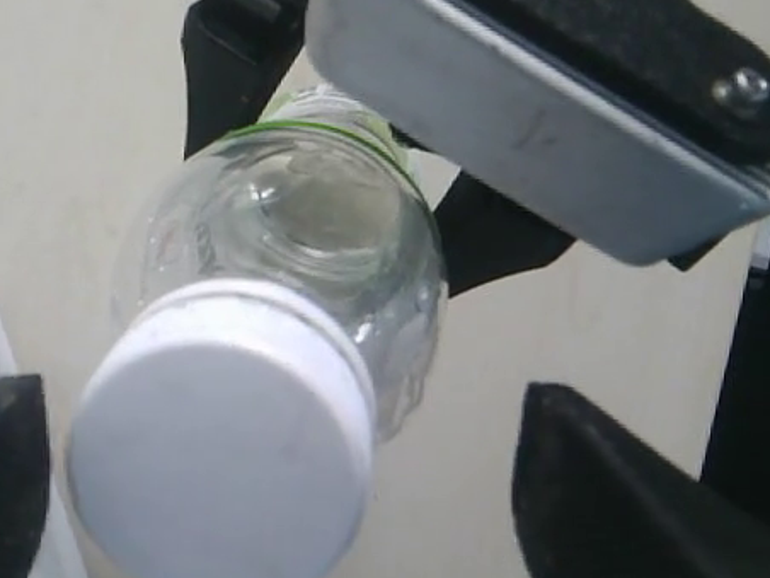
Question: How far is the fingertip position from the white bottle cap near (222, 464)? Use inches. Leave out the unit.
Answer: 0.8

